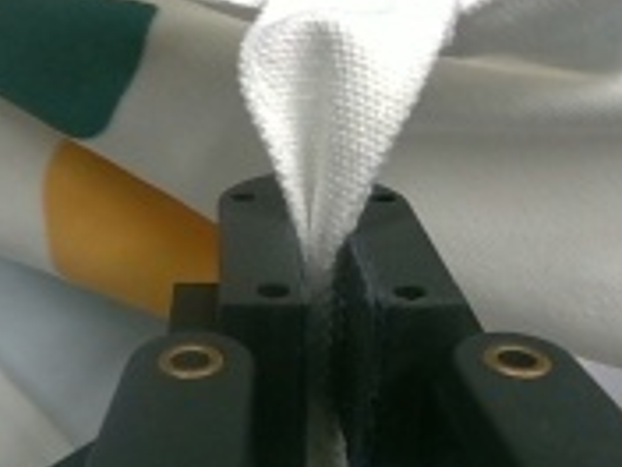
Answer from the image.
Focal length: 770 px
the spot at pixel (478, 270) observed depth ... 13.9 cm
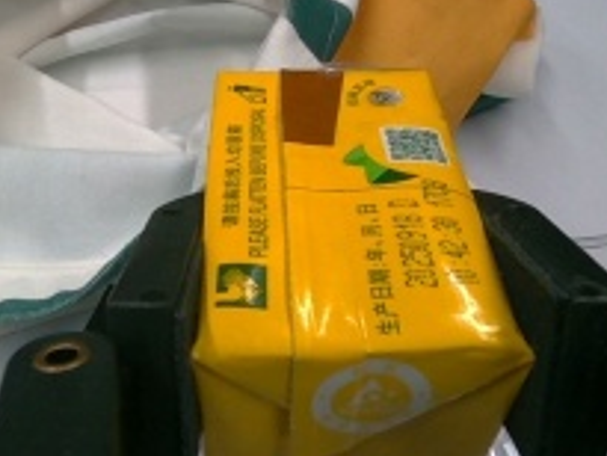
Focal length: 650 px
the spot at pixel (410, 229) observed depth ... 7.7 cm
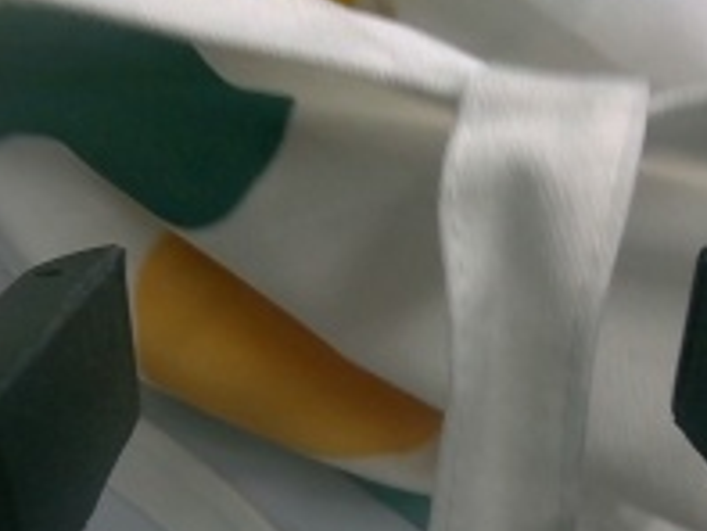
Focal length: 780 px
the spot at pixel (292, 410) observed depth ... 19.2 cm
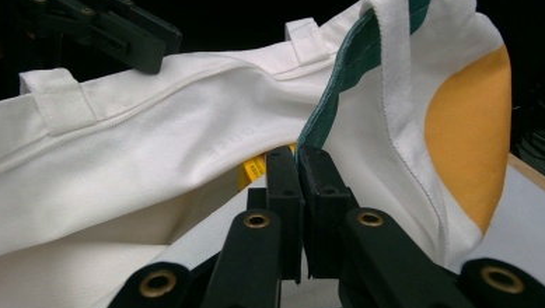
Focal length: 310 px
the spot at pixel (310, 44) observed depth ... 23.8 cm
